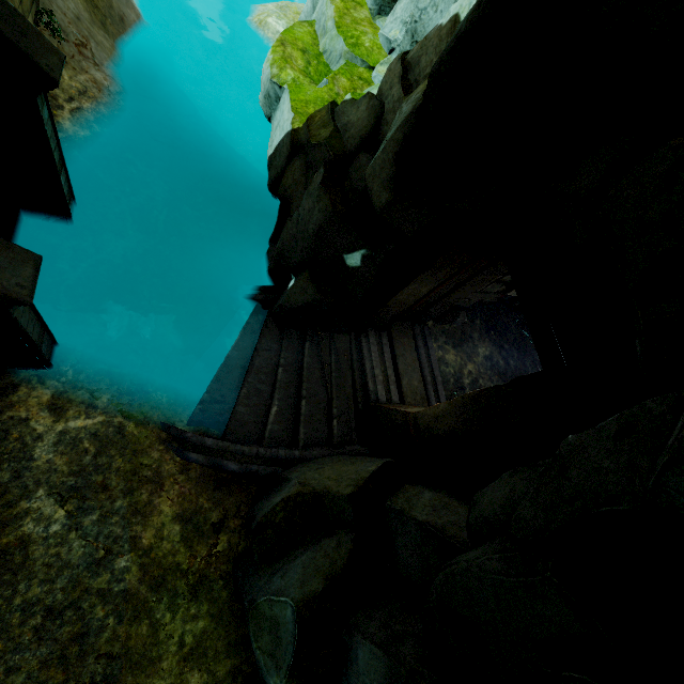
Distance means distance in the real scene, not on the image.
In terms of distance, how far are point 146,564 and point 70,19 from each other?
40.6 feet

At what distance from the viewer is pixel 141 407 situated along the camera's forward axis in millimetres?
6641

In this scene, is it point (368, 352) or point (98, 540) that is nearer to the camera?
point (98, 540)

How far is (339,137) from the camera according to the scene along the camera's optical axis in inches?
270

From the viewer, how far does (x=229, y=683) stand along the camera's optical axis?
5012mm

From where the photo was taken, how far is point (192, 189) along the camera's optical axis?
31.6ft

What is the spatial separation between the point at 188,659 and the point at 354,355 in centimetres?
560

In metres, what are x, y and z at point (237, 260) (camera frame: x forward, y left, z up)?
(9.48, 2.89, 2.27)

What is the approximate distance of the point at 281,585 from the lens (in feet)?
13.8

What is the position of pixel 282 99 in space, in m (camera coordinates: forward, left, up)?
(8.74, 1.52, 6.19)

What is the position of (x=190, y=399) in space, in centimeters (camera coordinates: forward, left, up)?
(723, 320, -121)

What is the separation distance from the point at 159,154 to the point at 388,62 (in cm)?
675

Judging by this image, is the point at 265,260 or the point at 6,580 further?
the point at 265,260

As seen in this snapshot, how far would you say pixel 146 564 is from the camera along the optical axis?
5.28 meters

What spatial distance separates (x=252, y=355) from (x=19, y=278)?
424 cm

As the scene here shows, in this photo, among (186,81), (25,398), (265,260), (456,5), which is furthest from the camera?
(186,81)

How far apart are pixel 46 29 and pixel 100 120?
1938 mm

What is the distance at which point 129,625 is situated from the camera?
489cm

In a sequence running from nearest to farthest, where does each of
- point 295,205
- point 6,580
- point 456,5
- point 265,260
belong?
point 6,580 < point 456,5 < point 295,205 < point 265,260

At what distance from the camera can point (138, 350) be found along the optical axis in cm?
731

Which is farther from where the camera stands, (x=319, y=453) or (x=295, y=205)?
(x=295, y=205)

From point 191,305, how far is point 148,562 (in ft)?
17.6

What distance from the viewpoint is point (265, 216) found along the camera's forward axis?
10.5 m
